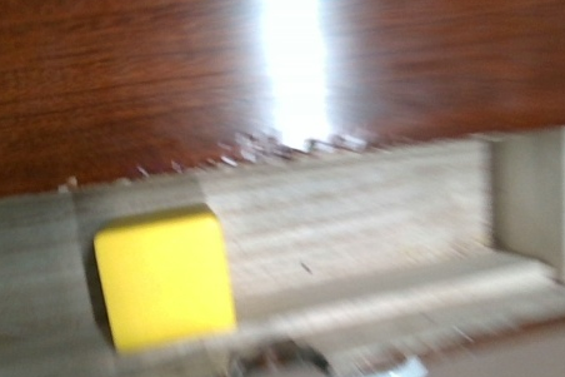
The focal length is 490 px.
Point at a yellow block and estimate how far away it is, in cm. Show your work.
Pixel: (163, 266)
Edges: (102, 290), (227, 264)
Apparent size = √((227 - 102)² + (290 - 264)²) = 128 px
Physical size ≈ 5.4 cm
Depth = focal length × physical size / apparent size = 490 × 5.4 / 128 = 20.7 cm
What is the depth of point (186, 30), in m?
0.15
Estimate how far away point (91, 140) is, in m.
0.14
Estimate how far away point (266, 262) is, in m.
0.25
